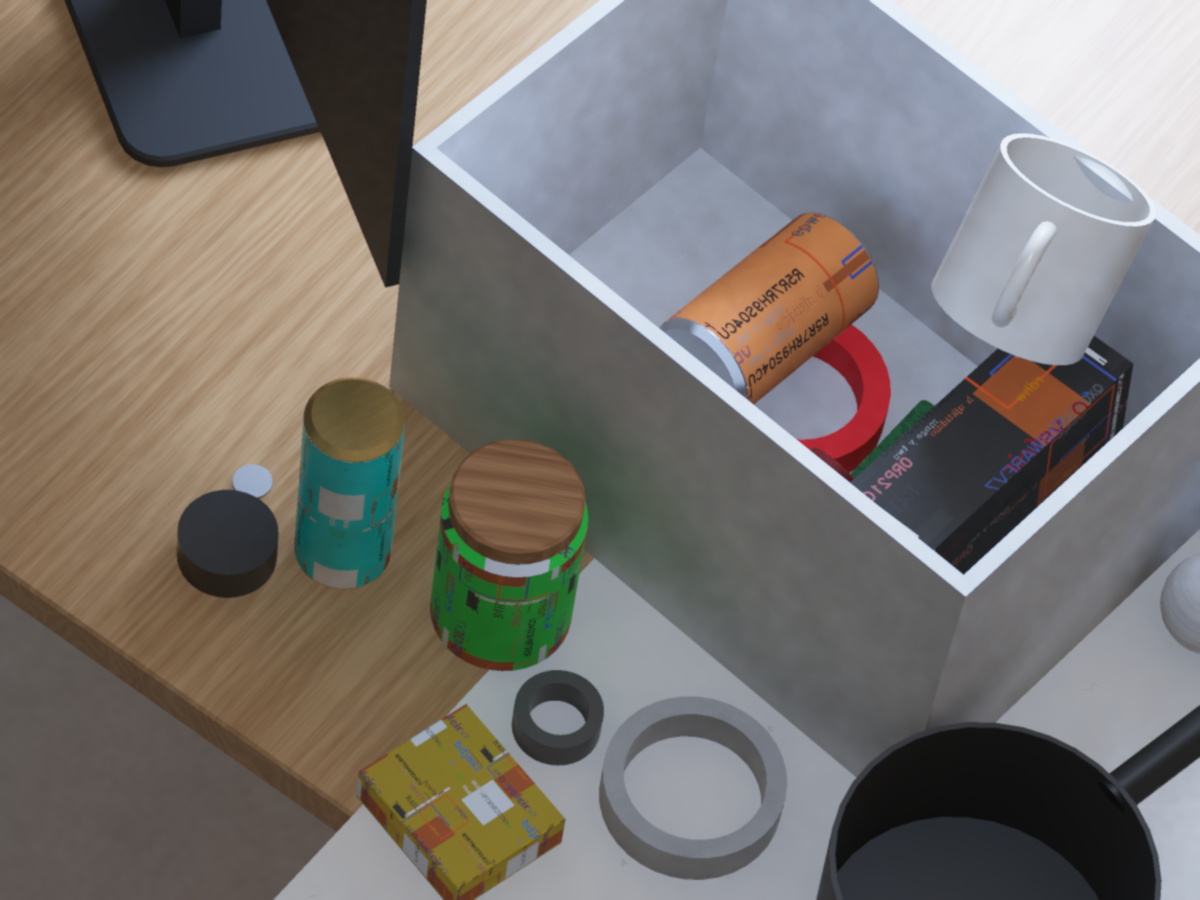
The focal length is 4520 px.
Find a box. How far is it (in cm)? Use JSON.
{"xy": [460, 807], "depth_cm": 235.4}
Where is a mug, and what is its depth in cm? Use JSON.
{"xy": [1040, 252], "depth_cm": 229.1}
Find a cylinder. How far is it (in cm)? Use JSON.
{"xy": [227, 543], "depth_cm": 243.6}
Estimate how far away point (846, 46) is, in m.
2.474
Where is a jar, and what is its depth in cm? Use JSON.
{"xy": [508, 555], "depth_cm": 233.7}
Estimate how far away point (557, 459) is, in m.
2.367
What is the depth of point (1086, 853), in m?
2.378
